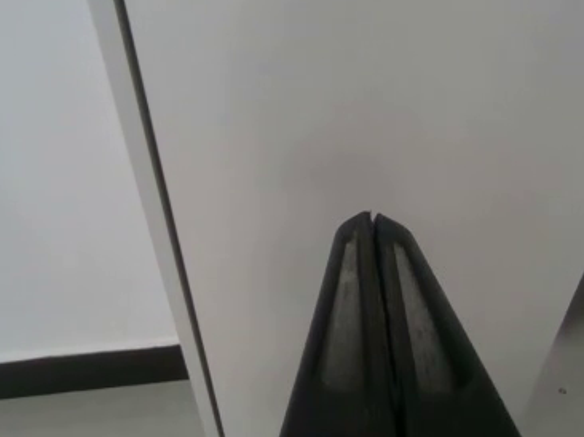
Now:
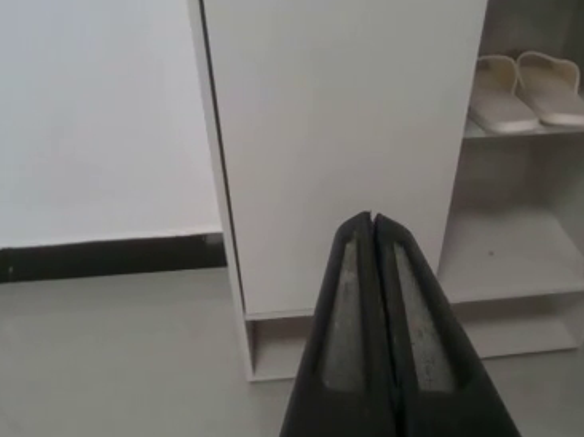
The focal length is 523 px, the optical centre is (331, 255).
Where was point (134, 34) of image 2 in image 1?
[89, 114]
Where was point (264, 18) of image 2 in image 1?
[273, 160]
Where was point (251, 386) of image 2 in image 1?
out of view
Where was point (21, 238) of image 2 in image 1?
out of view
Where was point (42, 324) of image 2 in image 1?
out of view
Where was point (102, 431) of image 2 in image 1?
out of view
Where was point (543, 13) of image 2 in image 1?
out of view
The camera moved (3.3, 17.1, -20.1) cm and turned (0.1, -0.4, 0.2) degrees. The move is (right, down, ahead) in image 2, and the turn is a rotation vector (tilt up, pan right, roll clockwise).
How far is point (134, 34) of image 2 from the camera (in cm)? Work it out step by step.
In image 1: (89, 114)
Lens distortion: small
Corrected for the turn = (89, 114) rotated by (-0.1, 0.4, -0.2) degrees = (93, 116)
Shift in y = 116 - 34 = 82 px
Pixels from centre = 116 - 255 = -139 px
Depth = (focal length · move down - pixels from centre · move ahead) / shift = (523 · 17.1 - (-139) · (-20.1)) / 82 = (8943.3 - 2793.9) / 82 = 6149.4 / 82 = 75.0 cm
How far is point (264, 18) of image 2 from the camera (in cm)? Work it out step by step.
In image 1: (273, 160)
Lens distortion: small
Corrected for the turn = (273, 160) rotated by (-0.1, 0.4, -0.2) degrees = (276, 161)
Shift in y = 161 - 18 = 143 px
Pixels from centre = 161 - 255 = -94 px
Depth = (focal length · move down - pixels from centre · move ahead) / shift = (523 · 17.1 - (-94) · (-20.1)) / 143 = (8943.3 - 1889.4) / 143 = 7053.9 / 143 = 49.3 cm
